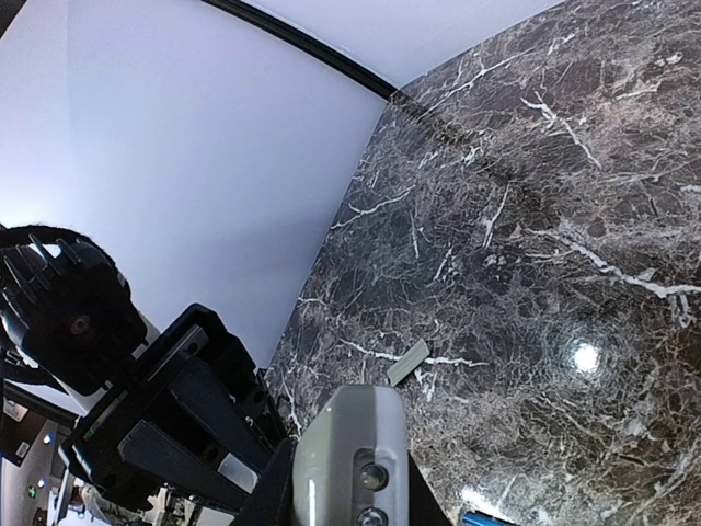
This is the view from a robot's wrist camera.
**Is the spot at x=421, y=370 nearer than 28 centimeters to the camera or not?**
No

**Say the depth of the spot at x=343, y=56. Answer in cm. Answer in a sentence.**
The z-distance from the camera to the spot at x=343, y=56 is 78.9 centimeters.

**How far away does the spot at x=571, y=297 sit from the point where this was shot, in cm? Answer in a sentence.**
The camera is separated from the spot at x=571, y=297 by 23.7 centimeters.

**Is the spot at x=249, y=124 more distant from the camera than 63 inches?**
No

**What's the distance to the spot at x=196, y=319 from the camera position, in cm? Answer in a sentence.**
The spot at x=196, y=319 lies at roughly 16.7 centimeters from the camera.

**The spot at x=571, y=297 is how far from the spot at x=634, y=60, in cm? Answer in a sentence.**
A string stretched from the spot at x=634, y=60 to the spot at x=571, y=297 would measure 23.1 centimeters.

